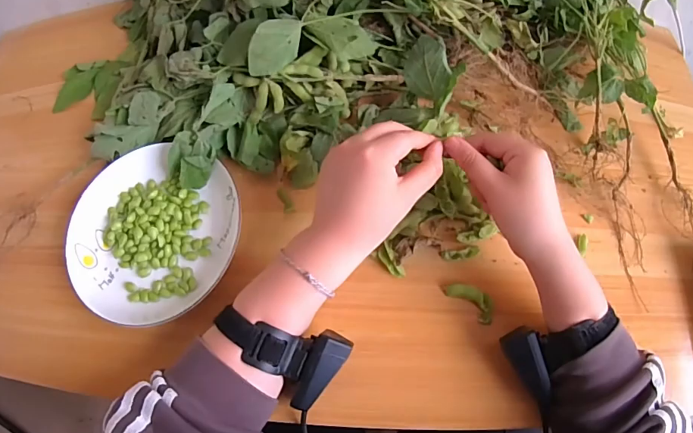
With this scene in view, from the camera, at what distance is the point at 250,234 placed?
18.15 inches

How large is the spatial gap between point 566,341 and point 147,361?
39.3 centimetres

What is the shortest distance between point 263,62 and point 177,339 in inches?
11.52

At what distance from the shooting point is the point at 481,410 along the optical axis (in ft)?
1.263

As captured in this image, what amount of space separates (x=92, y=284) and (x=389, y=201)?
316mm

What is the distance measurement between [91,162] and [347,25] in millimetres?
334

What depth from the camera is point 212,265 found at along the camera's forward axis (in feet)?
1.432

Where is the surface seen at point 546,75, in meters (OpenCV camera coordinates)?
(0.247, -0.182, 0.527)

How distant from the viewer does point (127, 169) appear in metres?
0.491

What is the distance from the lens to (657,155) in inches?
18.92

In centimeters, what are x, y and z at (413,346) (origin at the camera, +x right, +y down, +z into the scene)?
(6.1, 11.7, 40.7)

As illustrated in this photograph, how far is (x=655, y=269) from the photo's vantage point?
0.434 metres

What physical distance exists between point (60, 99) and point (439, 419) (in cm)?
63.7

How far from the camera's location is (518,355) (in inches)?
14.41

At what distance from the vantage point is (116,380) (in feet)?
1.382

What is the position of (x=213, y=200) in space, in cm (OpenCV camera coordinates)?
(-13.6, -1.8, 46.5)

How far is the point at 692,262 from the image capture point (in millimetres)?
436
